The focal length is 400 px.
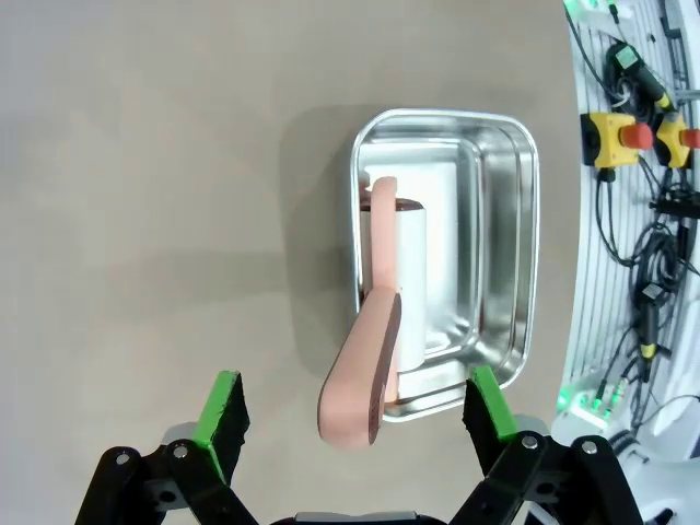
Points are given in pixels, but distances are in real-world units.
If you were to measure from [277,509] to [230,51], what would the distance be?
34.3cm

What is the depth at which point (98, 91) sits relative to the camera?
188 mm

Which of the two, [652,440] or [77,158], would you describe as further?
[652,440]

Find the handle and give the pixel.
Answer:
[366,360]

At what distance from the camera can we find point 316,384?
0.901 feet

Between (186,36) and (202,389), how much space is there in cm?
22.8

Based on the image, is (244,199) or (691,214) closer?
(244,199)

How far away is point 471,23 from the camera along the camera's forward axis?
25.4 centimetres

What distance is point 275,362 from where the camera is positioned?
261 millimetres

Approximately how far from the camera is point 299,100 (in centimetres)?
23.0

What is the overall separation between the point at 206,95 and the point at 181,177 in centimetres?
5.2

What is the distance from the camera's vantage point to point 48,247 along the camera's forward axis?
196 millimetres

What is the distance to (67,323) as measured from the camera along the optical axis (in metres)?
0.21

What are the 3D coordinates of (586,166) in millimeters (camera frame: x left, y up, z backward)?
(-357, 153, -512)

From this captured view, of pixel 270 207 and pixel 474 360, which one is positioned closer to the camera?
pixel 270 207

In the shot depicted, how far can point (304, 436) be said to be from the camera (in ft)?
0.92

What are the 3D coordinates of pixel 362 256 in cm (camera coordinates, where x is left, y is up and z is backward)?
(-0.7, 0.7, -21.5)

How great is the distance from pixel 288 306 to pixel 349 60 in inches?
6.54
